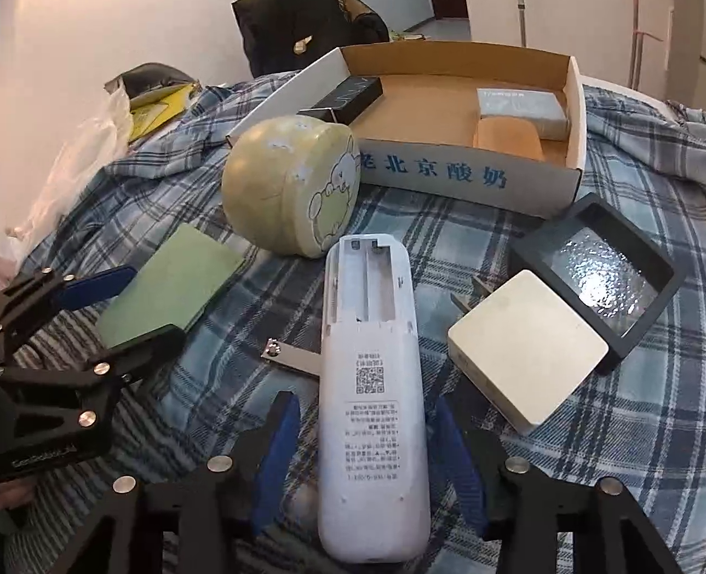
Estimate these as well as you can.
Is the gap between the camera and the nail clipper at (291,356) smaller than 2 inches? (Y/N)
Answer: N.
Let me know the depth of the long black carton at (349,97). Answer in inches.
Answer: 10.2
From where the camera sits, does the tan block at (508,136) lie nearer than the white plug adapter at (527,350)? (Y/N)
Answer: N.
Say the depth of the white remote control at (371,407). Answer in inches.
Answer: 4.4
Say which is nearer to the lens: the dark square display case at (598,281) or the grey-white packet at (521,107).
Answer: dark square display case
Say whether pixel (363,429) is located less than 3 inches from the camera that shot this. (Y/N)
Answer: N.
